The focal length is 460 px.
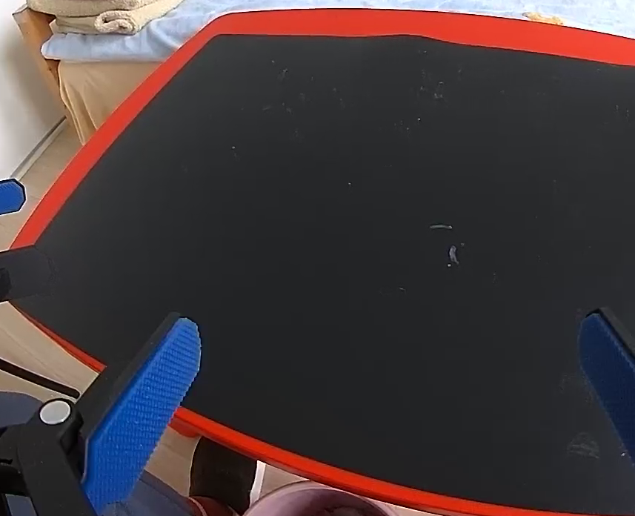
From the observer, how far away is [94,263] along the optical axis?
374mm

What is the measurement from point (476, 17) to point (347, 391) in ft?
1.54

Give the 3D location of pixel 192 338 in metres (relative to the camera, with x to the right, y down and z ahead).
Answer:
(-0.033, 0.021, 0.115)

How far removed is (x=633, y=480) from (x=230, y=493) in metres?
0.58

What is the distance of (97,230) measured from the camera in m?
0.40

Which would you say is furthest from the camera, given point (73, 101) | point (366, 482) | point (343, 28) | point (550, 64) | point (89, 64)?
point (73, 101)

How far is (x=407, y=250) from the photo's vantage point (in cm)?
31.5

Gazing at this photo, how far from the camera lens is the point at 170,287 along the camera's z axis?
0.34m

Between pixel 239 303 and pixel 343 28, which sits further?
pixel 343 28

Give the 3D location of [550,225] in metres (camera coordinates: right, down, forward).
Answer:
(0.167, -0.020, 0.298)

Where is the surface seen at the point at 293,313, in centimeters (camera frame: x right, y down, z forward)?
(-1.7, 3.7, 30.7)

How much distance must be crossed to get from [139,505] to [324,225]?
0.33 m

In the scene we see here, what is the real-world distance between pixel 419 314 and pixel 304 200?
0.14 metres

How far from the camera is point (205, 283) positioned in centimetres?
33.7

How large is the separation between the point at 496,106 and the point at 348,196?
0.555 feet

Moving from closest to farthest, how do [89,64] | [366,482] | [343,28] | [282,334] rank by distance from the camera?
[366,482]
[282,334]
[343,28]
[89,64]

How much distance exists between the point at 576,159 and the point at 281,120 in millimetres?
278

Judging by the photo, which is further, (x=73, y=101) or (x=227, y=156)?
(x=73, y=101)

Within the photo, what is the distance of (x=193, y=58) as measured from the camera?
0.55 meters

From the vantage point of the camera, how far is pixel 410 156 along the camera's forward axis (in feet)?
1.21

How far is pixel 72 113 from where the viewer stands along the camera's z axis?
1.05 m

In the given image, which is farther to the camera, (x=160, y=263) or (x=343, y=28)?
(x=343, y=28)

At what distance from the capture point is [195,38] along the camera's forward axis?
0.59 metres
